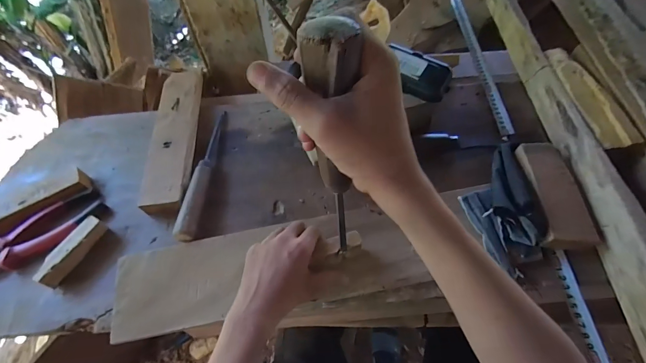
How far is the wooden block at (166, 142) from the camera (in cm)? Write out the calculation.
Edge pixels: (188, 70), (160, 212)
True size across the view ≈ 23.0 cm
Size in the image = √((188 - 160)² + (212 - 70)²) = 145 px
Focal length ≈ 320 px
Depth = focal length × true size / size in the image = 320 × 23.0 / 145 = 50.8 cm
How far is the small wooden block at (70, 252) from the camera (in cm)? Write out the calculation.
Edge pixels: (100, 219), (40, 283)
True size across the view ≈ 11.1 cm
Size in the image = √((100 - 40)² + (283 - 219)²) = 88 px
Depth = focal length × true size / size in the image = 320 × 11.1 / 88 = 40.4 cm
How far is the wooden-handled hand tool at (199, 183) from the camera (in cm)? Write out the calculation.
Edge pixels: (222, 112), (185, 241)
True size across the view ≈ 19.6 cm
Size in the image = √((222 - 185)² + (241 - 112)²) = 134 px
Depth = focal length × true size / size in the image = 320 × 19.6 / 134 = 46.8 cm
